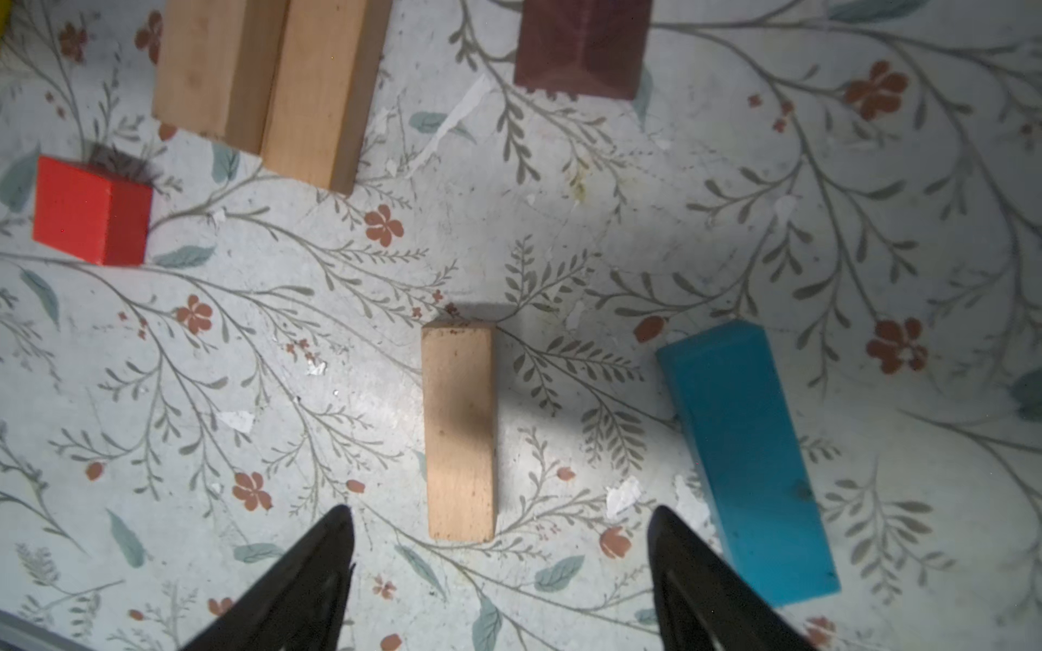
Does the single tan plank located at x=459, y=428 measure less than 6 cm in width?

Yes

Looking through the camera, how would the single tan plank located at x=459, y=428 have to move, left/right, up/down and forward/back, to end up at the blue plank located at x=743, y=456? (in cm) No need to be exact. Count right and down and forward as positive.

9, 1, -1

